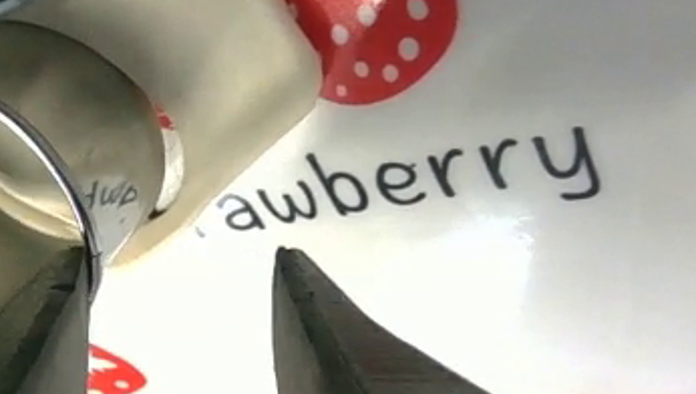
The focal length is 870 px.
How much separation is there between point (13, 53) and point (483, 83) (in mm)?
84

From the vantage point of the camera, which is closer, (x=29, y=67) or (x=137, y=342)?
(x=29, y=67)

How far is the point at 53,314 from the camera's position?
10.5 cm

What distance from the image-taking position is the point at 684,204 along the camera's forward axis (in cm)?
16.2

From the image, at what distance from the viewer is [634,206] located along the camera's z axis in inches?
6.47

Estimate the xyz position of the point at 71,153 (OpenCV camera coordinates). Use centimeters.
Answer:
(-5.0, -0.8, 15.0)

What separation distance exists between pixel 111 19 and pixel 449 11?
6.0 centimetres

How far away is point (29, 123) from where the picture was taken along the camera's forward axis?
0.145m

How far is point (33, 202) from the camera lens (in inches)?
7.18

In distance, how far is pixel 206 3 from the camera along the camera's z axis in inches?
5.76

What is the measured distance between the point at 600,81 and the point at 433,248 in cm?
5.1

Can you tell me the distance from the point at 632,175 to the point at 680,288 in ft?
0.094

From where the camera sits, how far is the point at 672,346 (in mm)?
186

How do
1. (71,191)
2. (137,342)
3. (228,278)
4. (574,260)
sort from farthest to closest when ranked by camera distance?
(137,342) → (228,278) → (574,260) → (71,191)

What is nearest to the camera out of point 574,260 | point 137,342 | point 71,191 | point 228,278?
point 71,191

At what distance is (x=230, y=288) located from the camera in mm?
209

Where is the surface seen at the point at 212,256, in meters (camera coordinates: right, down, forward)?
(-0.032, 0.014, 0.202)

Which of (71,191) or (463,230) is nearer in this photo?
(71,191)

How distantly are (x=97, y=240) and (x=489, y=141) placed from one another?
7.3 cm

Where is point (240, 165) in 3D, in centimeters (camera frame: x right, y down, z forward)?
(-2.2, -0.6, 17.2)

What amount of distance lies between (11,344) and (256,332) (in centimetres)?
12.7

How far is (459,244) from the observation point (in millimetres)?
181

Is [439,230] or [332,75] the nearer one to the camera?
[332,75]
